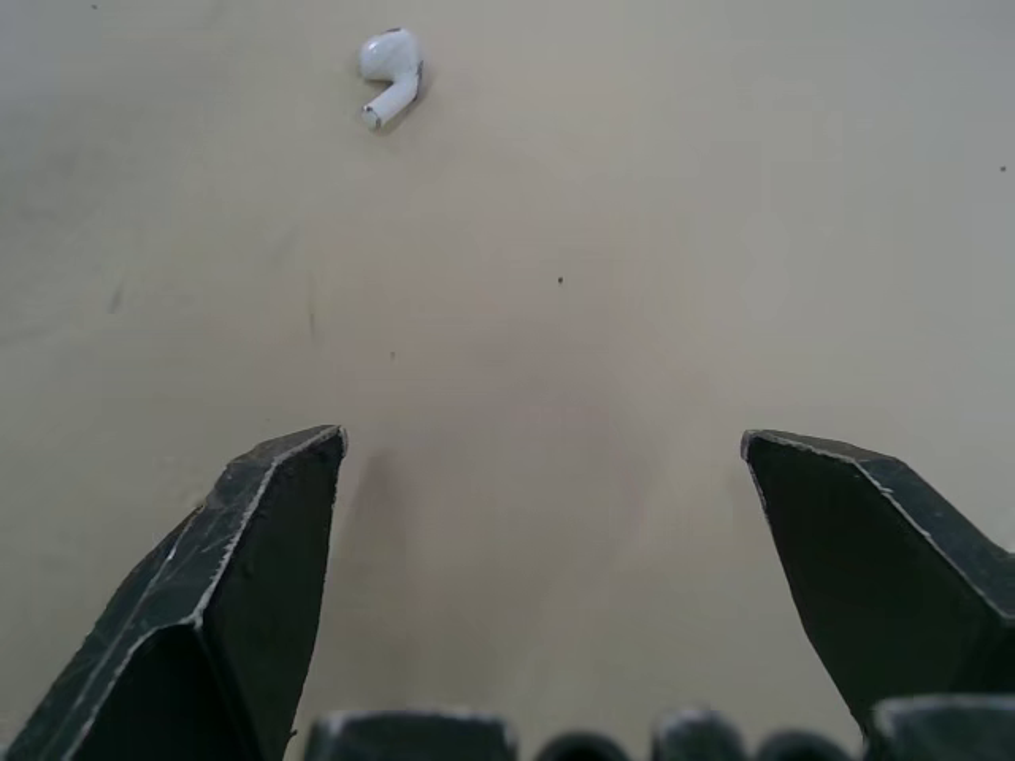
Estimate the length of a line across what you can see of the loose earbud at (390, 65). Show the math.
Actual span ≈ 2.4 cm
Endpoints: (387, 31), (395, 118)
Span in the image = √((395 - 387)² + (118 - 31)²) = 87 px
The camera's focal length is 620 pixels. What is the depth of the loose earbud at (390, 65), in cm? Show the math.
Depth = focal length · actual span / span in the image = 620 · 2.4 / 87 = 17.1 cm
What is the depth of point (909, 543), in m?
0.066
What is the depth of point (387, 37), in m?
0.164
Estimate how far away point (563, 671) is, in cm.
10.3
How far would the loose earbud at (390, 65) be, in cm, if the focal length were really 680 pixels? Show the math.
Depth = focal length · actual span / span in the image = 680 · 2.4 / 87 = 18.8 cm
